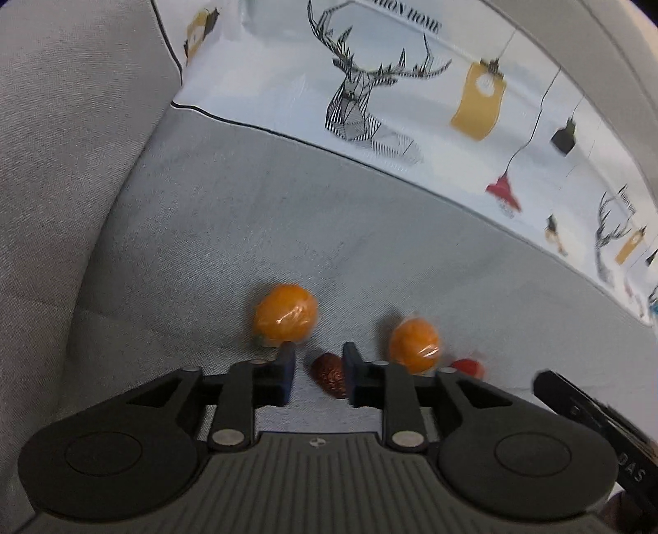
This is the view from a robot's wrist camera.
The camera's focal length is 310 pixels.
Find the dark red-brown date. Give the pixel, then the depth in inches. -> <328, 376>, 7 in
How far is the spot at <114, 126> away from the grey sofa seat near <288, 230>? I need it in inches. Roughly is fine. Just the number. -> 6
